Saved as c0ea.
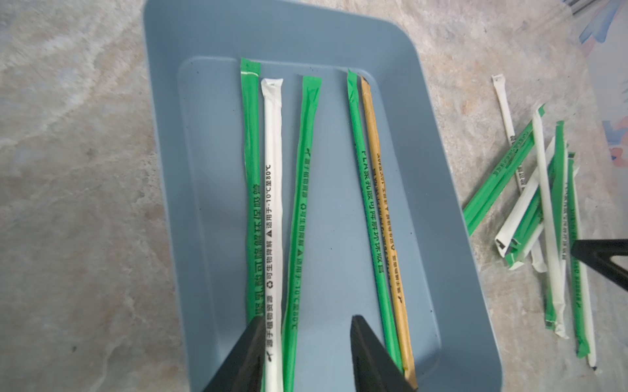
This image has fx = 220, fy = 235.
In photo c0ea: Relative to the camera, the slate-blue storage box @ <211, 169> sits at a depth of 13.9 cm.
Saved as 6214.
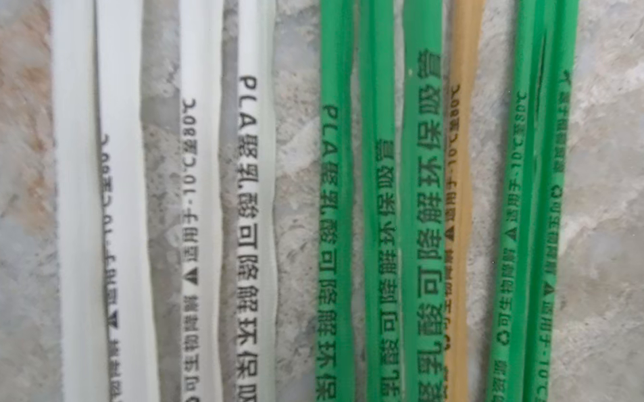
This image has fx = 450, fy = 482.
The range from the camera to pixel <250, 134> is 13.7 cm.
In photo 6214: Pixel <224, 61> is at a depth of 14.4 cm.
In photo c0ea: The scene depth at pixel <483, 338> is 15.6 cm.
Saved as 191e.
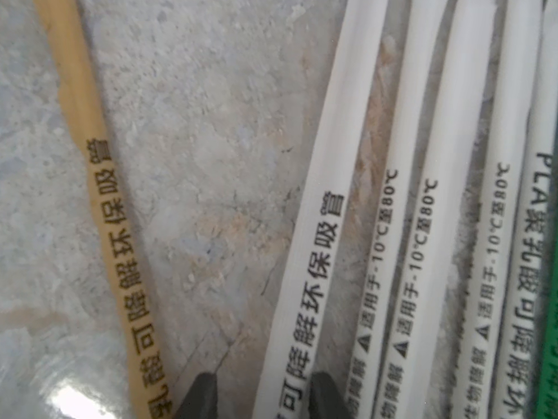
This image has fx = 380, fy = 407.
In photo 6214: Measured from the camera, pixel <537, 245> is 12.9 cm away.
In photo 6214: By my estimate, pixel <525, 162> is 13.3 cm from the camera.
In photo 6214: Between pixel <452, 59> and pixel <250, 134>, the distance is 6.4 cm.
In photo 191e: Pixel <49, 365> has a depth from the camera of 9.9 cm.
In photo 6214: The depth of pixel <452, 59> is 14.0 cm.
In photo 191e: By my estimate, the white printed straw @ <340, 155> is 10.7 cm from the camera.
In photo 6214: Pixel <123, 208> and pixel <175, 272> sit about 1.9 cm from each other.
